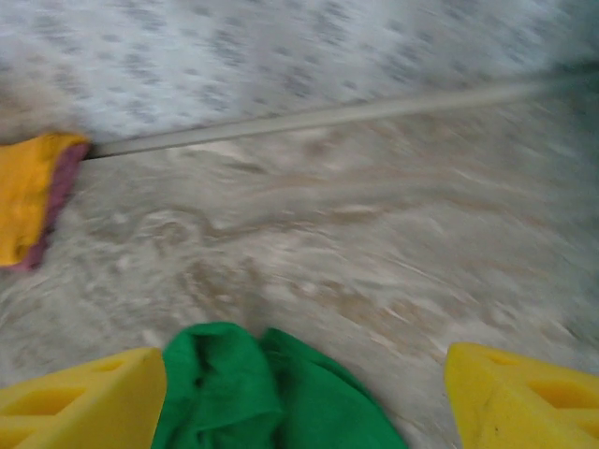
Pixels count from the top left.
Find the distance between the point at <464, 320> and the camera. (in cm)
approx. 30.1 cm
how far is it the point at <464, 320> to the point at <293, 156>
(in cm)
approx. 24.8 cm
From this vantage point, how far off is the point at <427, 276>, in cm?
approx. 32.5 cm
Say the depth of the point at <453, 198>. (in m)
approx. 0.344 m
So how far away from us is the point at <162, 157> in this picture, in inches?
approx. 19.8 in
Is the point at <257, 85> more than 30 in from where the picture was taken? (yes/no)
no
